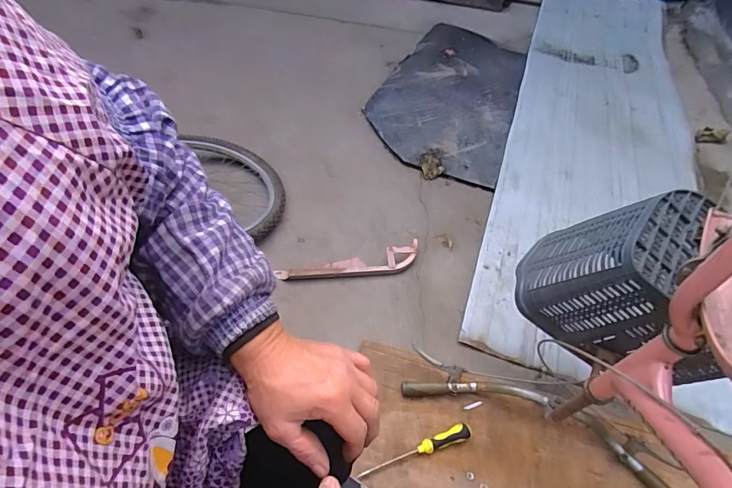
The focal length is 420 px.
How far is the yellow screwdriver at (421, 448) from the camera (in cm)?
83.4
